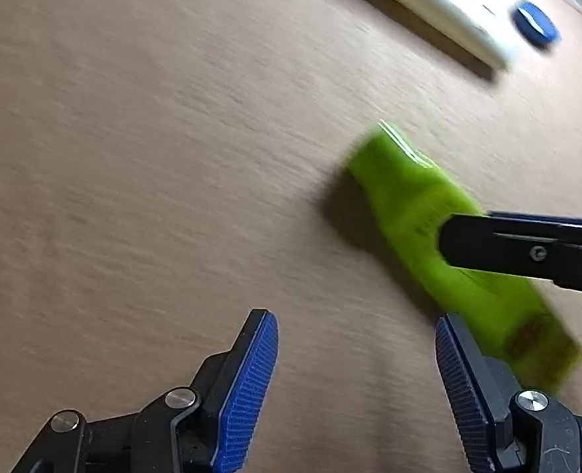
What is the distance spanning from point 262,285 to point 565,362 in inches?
5.78

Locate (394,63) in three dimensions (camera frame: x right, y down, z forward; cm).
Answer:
(5.6, -9.8, 21.1)

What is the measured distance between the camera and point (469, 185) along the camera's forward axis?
19.8 cm

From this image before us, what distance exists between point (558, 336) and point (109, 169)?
0.687 ft

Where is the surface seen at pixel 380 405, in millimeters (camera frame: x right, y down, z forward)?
(33, 67, 149)

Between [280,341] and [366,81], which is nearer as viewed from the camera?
[280,341]

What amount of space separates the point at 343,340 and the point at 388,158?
7.7 centimetres

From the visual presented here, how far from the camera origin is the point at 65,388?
0.396ft

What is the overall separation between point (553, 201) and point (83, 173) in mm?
256

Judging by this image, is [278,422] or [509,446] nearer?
[509,446]

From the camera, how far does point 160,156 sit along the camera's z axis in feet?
0.51

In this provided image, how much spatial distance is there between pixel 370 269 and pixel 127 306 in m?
0.10

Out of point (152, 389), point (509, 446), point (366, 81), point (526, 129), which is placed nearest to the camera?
point (509, 446)

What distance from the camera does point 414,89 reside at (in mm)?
208

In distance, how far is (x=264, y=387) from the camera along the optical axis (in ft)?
0.34

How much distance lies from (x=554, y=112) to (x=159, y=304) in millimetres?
291

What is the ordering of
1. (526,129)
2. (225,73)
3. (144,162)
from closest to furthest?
1. (144,162)
2. (225,73)
3. (526,129)

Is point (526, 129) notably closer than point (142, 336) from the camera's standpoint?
No

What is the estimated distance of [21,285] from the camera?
0.13 meters

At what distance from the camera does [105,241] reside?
0.462ft

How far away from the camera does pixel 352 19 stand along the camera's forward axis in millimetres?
213

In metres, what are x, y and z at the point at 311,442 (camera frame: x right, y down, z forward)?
(0.005, 0.076, 0.139)

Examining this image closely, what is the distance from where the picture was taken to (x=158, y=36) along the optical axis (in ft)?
0.57
